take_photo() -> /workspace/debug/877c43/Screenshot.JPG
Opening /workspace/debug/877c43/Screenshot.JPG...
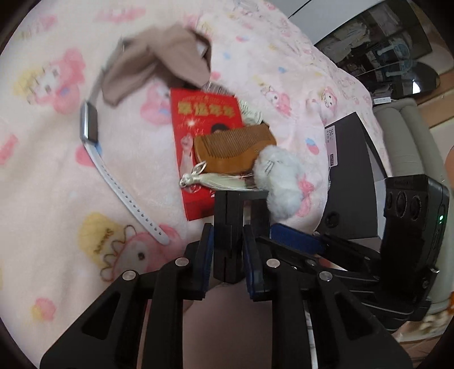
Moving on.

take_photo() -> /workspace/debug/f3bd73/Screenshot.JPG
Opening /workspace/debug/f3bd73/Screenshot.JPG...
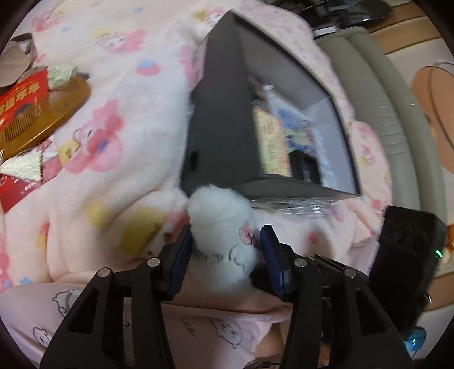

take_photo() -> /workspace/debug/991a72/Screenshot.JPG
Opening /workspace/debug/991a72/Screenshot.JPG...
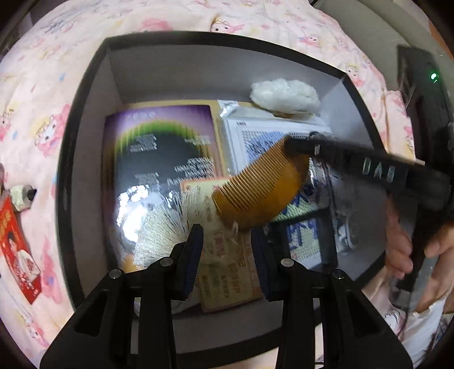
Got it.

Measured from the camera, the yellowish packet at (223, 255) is 5.0 inches away.
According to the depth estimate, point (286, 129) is 7.2 inches from the camera.
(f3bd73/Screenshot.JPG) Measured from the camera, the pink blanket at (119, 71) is 5.7 inches away.
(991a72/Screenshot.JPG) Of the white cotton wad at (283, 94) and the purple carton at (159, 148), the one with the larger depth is the white cotton wad.
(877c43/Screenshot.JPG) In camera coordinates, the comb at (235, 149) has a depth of 7.2 inches.
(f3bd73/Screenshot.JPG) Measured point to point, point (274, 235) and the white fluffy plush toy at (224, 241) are 1.3 inches apart.
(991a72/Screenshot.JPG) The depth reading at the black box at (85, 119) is 3.3 inches.
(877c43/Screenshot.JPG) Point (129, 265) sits 4.5 inches from the camera.
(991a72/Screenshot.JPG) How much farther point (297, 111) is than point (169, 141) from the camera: 1.8 inches.
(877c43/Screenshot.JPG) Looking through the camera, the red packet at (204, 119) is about 6.8 inches away.
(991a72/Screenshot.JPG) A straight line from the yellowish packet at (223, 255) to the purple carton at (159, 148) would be 3.9 inches long.
